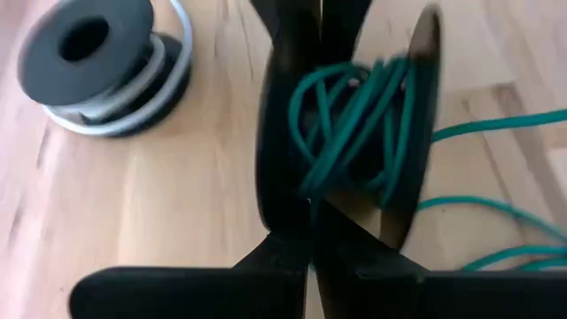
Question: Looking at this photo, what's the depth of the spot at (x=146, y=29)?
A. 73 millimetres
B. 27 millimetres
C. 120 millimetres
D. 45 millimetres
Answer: C

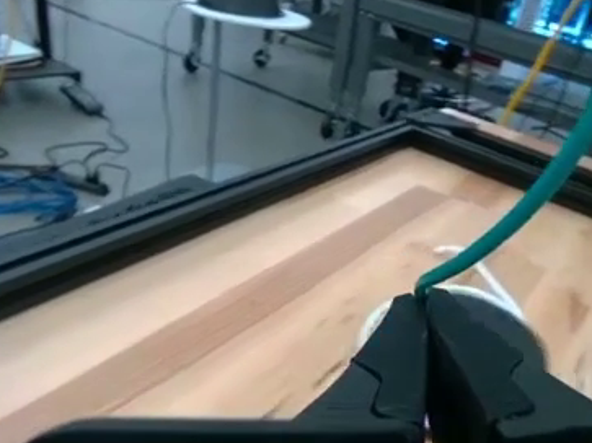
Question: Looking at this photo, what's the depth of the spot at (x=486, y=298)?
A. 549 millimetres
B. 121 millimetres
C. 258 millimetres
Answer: C

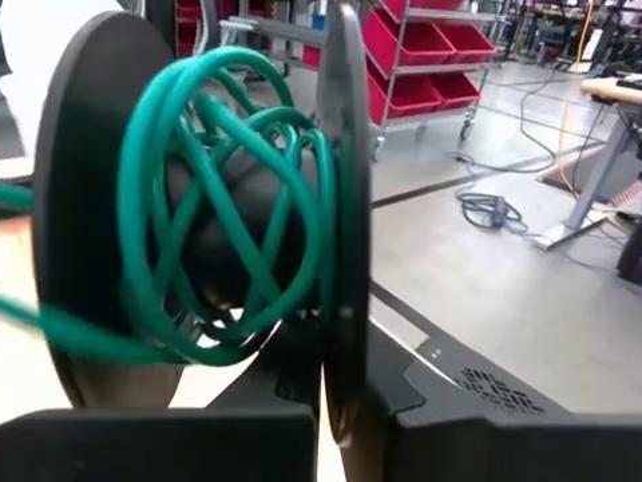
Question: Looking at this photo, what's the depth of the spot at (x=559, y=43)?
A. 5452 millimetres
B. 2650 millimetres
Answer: A

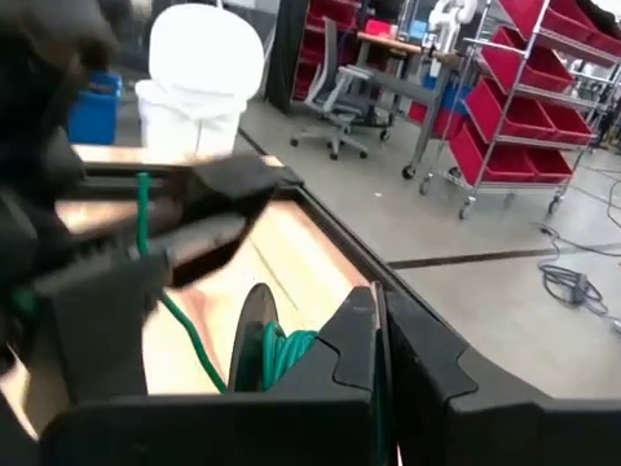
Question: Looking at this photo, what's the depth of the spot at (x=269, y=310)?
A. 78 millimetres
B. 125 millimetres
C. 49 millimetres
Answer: B

